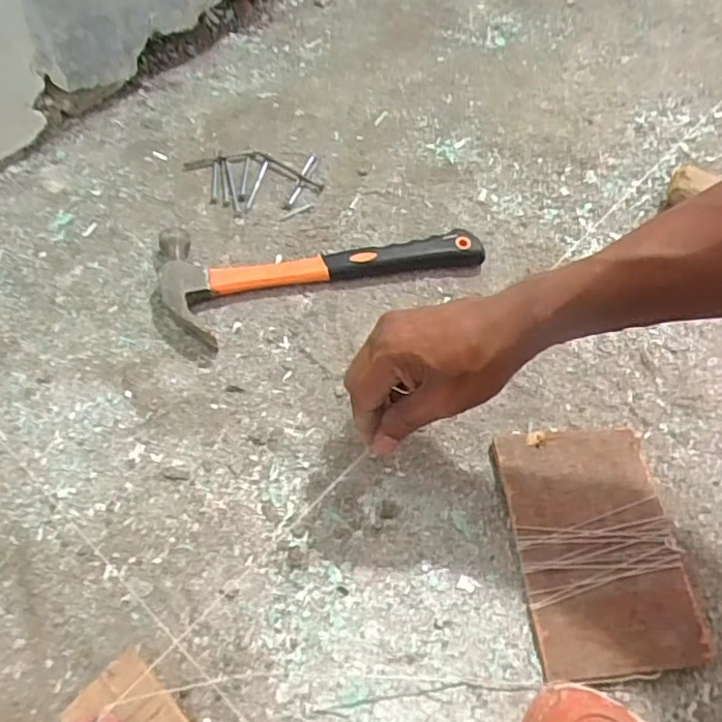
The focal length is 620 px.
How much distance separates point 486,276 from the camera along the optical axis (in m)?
0.588

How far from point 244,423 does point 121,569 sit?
0.140 m

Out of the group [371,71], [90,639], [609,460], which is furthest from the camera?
[371,71]

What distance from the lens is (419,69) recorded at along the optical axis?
71.8 centimetres

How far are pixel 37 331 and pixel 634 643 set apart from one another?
1.750 feet

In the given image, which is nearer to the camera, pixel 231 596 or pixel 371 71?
pixel 231 596

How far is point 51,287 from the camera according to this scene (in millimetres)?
557

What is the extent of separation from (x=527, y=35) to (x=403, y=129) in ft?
0.742

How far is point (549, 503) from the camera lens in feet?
1.570

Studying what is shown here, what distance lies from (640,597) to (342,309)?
0.328 metres

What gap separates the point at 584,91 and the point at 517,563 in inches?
21.24

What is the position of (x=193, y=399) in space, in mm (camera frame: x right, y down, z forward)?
(-139, 32, 514)

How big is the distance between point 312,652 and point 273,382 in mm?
212

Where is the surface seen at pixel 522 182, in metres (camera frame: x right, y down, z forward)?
(0.169, -0.186, 0.644)

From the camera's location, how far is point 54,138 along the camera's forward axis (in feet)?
2.073

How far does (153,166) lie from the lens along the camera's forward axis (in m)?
0.628

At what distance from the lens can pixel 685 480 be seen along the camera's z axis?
19.90 inches

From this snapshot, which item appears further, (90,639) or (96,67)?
(96,67)

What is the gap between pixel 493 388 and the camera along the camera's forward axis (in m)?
0.400

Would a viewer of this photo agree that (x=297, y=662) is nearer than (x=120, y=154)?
Yes

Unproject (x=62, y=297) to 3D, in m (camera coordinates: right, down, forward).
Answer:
(-0.266, -0.057, 0.552)

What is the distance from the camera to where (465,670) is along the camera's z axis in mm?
431

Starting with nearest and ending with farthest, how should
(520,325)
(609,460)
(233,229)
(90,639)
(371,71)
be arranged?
(520,325) → (90,639) → (609,460) → (233,229) → (371,71)
